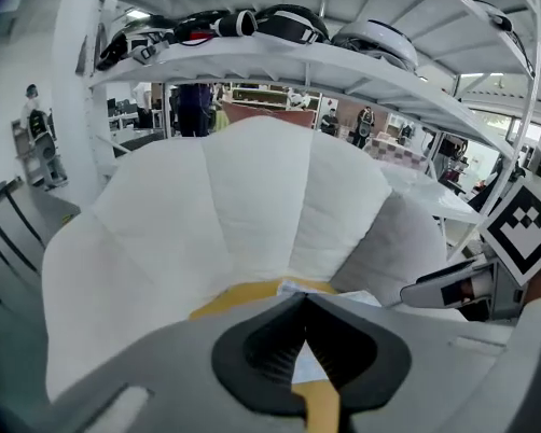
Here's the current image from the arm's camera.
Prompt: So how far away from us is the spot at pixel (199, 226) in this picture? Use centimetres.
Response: around 31.1 centimetres

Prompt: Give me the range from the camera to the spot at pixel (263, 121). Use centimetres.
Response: around 33.9 centimetres

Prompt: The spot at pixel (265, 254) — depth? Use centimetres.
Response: around 36.1 centimetres

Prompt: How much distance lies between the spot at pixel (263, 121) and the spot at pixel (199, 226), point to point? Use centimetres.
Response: around 26.1 centimetres

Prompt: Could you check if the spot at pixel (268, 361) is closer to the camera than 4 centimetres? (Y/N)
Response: N

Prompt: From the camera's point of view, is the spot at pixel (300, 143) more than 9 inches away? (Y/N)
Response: Y

